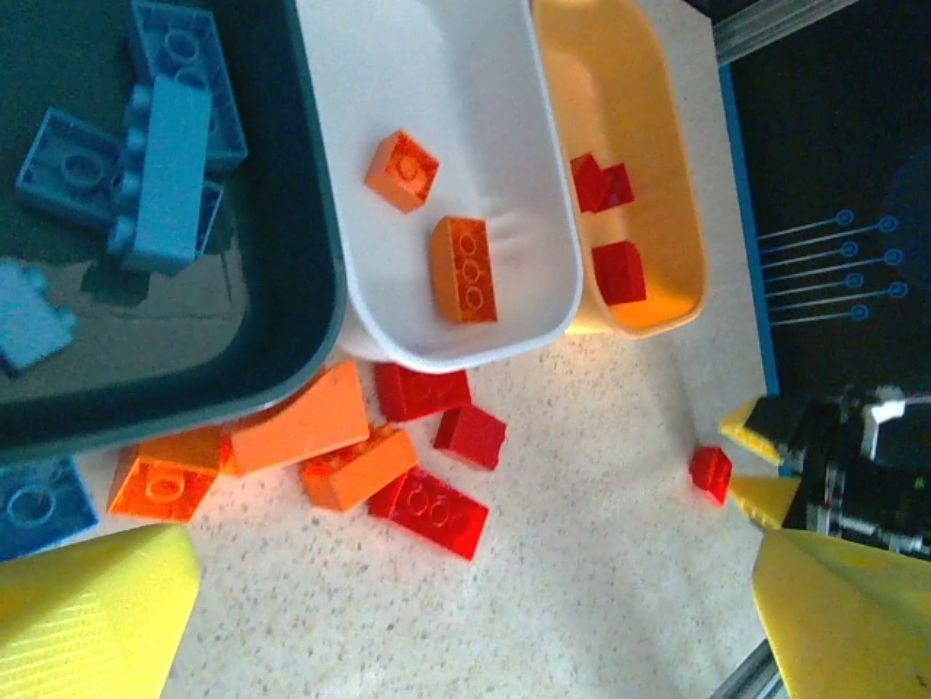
**Counting items across the picture from one side, which side, left or right, should you count from for the light blue lego at 172,40 to be counted after the orange lego at 460,255?**
right

**Suppose someone rolled the red lego at 418,501 directly at the light blue lego at 172,40. Would it head toward the left or right of the photo?**
left

**If you swept your eyes up from the bottom edge of the picture, which of the red lego at 418,501 or the orange lego at 460,255 would you come to first?**
the red lego

